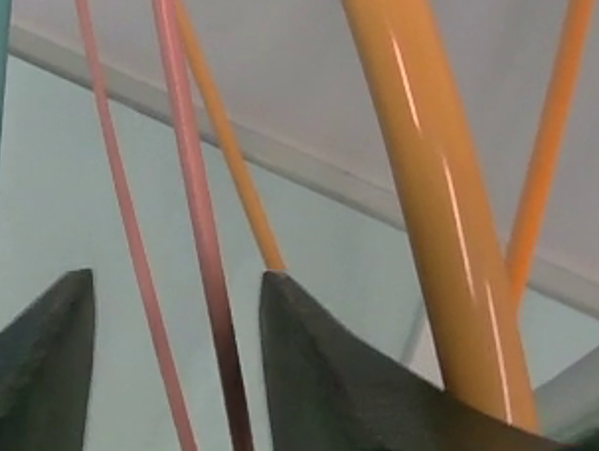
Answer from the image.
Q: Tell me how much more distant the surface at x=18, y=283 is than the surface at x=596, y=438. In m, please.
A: The camera's distance to the surface at x=18, y=283 is greater than its distance to the surface at x=596, y=438 by 0.504 m.
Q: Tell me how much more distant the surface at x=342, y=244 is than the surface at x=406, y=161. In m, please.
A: The camera's distance to the surface at x=342, y=244 is greater than its distance to the surface at x=406, y=161 by 0.512 m.
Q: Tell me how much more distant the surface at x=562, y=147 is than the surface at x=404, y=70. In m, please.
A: The camera's distance to the surface at x=562, y=147 is greater than its distance to the surface at x=404, y=70 by 0.437 m.
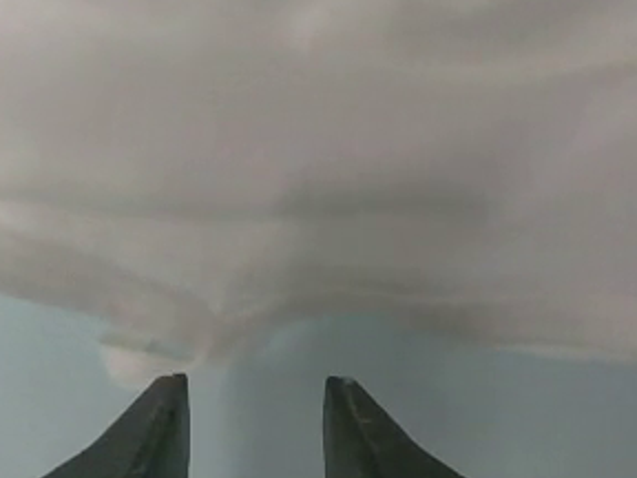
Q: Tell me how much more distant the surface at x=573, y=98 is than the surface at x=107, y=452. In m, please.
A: The camera's distance to the surface at x=573, y=98 is greater than its distance to the surface at x=107, y=452 by 0.046 m.
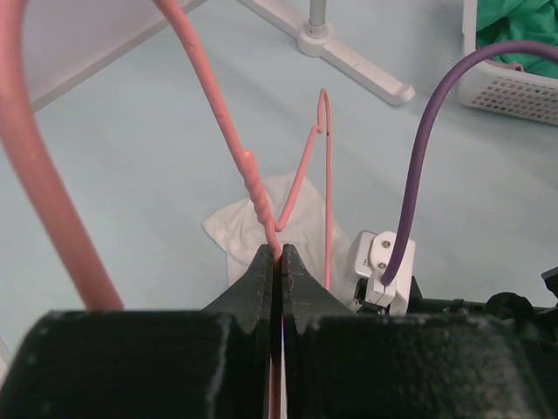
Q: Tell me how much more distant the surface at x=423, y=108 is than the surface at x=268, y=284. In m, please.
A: The camera's distance to the surface at x=423, y=108 is greater than its distance to the surface at x=268, y=284 by 0.417 m.
